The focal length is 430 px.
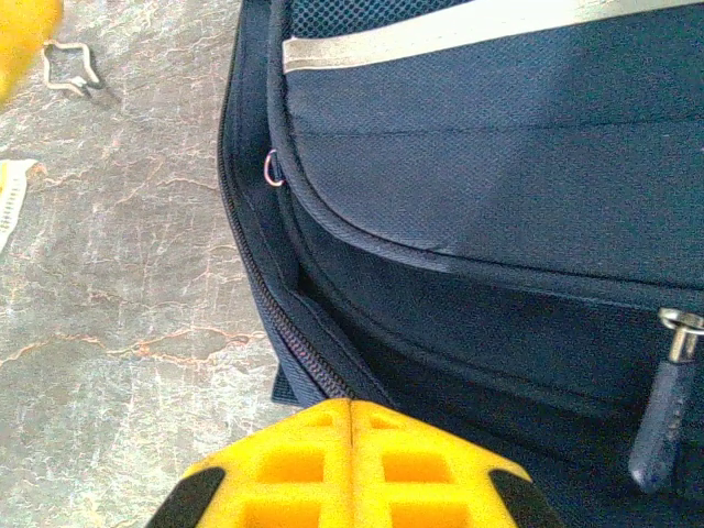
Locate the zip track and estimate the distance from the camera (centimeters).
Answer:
(288, 330), 12.6 centimeters

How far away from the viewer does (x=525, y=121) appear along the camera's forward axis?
100 millimetres

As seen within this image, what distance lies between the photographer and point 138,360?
239mm

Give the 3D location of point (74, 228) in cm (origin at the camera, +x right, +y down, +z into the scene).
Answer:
(-18.8, -2.1, 28.4)

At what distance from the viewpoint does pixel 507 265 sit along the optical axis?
10.1 centimetres

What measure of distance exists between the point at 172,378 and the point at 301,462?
0.181m

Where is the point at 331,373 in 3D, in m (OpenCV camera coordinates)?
(-0.007, 0.031, 0.118)

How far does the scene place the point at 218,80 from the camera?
0.874ft

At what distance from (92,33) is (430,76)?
1.111 feet

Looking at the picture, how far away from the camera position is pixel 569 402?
12.0cm

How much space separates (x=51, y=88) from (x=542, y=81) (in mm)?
378

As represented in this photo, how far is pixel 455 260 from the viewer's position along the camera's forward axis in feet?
0.349

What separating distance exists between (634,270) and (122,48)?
1.166 ft

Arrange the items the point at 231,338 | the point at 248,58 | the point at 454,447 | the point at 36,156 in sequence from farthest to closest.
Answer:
the point at 36,156, the point at 231,338, the point at 248,58, the point at 454,447

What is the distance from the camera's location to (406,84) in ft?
0.369

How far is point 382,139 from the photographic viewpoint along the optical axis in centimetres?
11.7

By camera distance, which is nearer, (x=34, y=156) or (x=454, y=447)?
(x=454, y=447)

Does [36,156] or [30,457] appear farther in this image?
[36,156]
